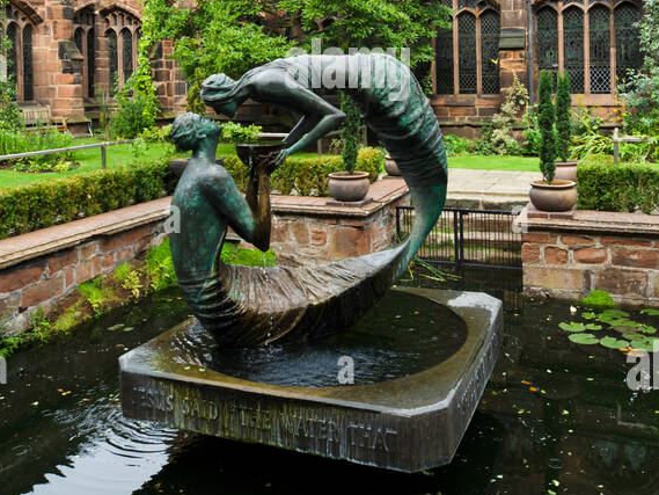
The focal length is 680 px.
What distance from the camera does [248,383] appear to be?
4.56m

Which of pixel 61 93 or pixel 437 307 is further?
pixel 61 93

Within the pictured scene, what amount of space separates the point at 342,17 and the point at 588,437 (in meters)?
11.2

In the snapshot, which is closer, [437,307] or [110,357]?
[437,307]

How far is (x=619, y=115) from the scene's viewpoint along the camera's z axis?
15.9 metres

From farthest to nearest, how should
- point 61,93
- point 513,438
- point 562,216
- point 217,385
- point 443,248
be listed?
point 61,93 → point 443,248 → point 562,216 → point 513,438 → point 217,385

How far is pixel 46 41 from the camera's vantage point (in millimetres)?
21606

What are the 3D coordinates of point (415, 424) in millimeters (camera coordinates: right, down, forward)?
(496, 969, 4102)

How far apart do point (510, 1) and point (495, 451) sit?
532 inches

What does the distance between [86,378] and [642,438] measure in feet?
15.8

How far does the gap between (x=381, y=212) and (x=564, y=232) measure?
2.77 m

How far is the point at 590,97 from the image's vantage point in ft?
53.9

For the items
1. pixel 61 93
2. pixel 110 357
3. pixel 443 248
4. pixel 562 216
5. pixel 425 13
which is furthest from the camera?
pixel 61 93

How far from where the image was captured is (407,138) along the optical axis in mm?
4875

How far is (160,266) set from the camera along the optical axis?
9499mm

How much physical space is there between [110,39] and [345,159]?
17.0 metres

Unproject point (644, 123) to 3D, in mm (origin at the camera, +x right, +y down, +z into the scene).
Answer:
(6918, -2732, 14473)

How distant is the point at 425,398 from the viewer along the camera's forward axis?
4.26 metres

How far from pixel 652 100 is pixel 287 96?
519 inches

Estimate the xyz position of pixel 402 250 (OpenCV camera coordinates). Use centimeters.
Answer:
(59, 0, 547)

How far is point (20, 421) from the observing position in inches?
234

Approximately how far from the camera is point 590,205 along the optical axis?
9016 millimetres

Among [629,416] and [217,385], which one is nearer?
[217,385]
